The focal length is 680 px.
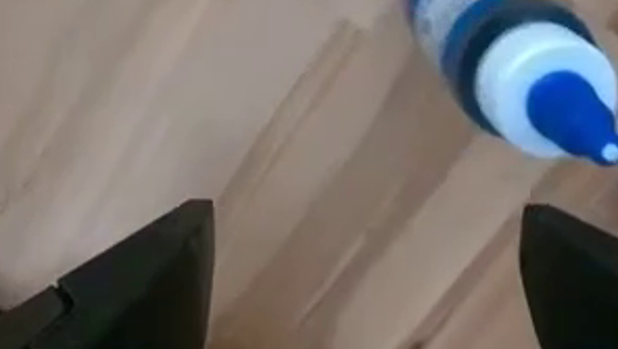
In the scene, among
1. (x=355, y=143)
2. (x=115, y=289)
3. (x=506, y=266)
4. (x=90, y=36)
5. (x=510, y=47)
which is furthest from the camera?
(x=506, y=266)

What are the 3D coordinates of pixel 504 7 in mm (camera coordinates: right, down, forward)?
(46, -40, 157)

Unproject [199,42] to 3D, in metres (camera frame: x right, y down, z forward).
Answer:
(-0.038, -0.046, 0.232)

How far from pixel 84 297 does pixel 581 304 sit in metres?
0.061

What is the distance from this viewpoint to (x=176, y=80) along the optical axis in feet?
0.781

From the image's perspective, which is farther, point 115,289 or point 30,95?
point 30,95

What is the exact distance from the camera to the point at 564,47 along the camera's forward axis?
139 millimetres

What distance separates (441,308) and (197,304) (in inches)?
8.15

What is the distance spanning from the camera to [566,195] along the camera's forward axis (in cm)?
26.4

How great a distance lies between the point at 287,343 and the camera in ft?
0.959

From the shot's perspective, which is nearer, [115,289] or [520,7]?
[115,289]

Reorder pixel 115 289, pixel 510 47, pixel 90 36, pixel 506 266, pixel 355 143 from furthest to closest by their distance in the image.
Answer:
pixel 506 266, pixel 355 143, pixel 90 36, pixel 510 47, pixel 115 289

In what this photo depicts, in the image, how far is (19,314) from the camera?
2.71 inches

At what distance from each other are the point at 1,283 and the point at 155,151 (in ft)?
0.288

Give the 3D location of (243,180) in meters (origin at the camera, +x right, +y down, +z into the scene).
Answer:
(-0.025, 0.002, 0.257)

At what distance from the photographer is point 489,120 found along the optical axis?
0.149 meters

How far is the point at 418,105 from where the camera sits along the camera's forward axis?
24.5cm

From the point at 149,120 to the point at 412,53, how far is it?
97 millimetres

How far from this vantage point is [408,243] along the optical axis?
10.69 inches

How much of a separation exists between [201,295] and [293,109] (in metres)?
0.152

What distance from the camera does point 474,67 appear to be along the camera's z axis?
15.2cm

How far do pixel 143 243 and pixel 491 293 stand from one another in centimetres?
22.2

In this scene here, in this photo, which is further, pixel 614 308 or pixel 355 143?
pixel 355 143
